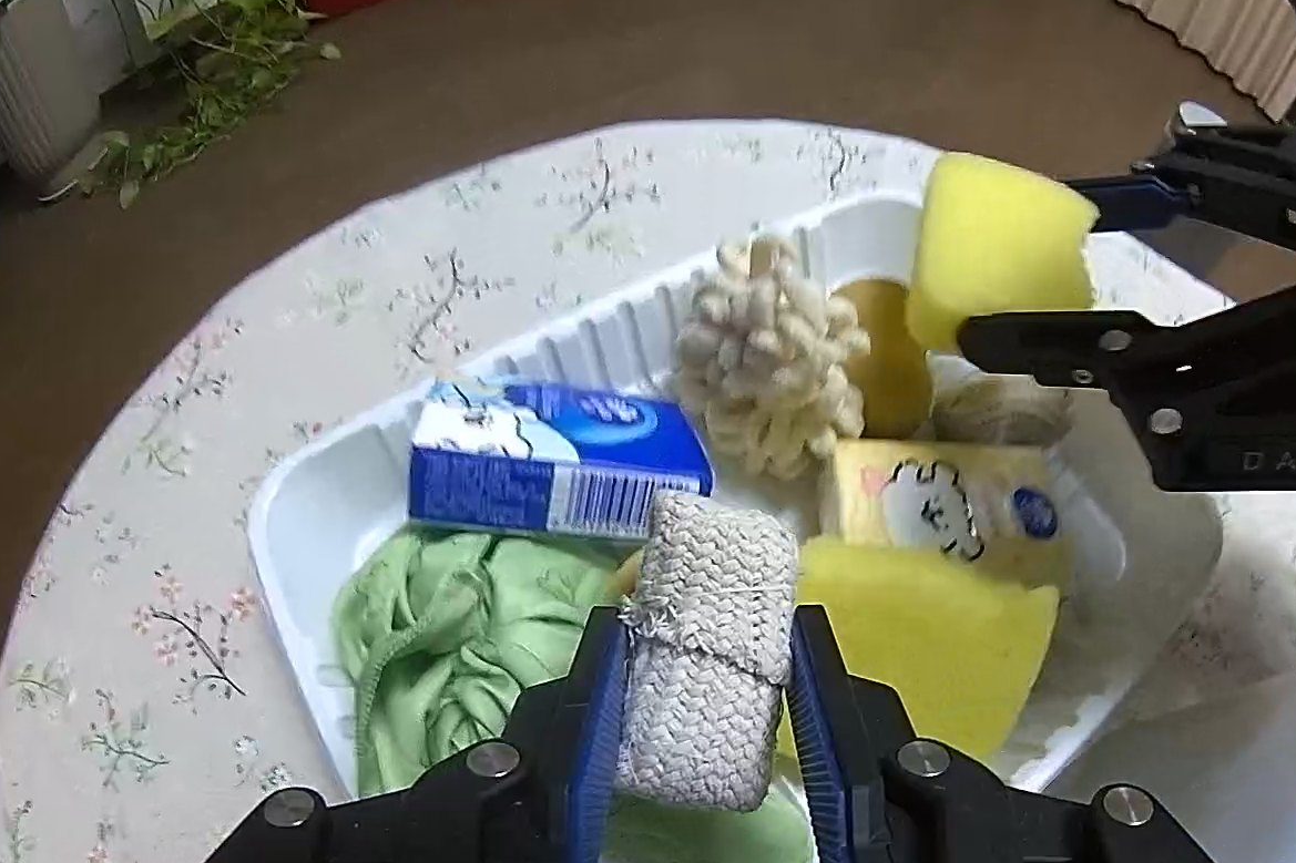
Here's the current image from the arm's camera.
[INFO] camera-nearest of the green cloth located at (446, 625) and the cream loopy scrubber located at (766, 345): the green cloth
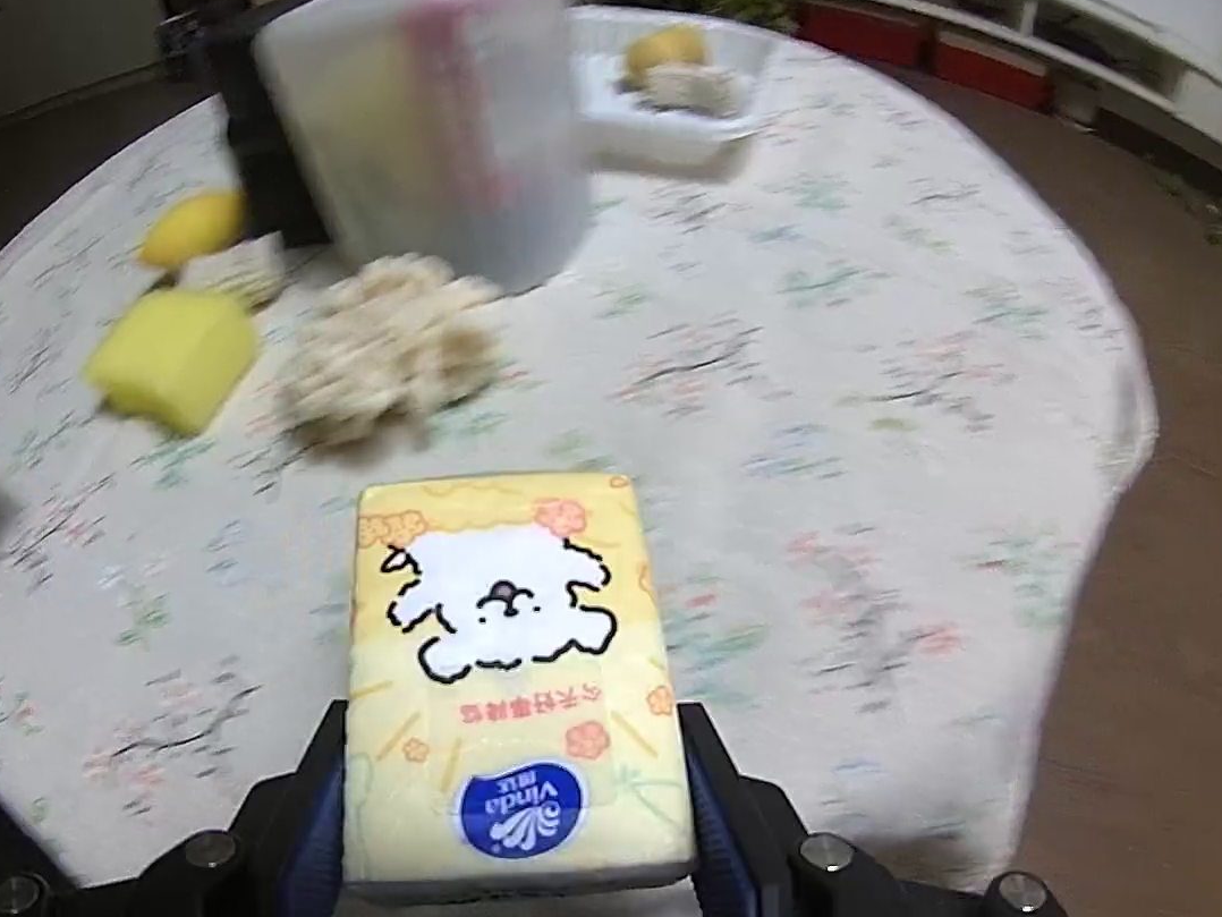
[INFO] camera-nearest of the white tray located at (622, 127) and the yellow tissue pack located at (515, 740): the yellow tissue pack
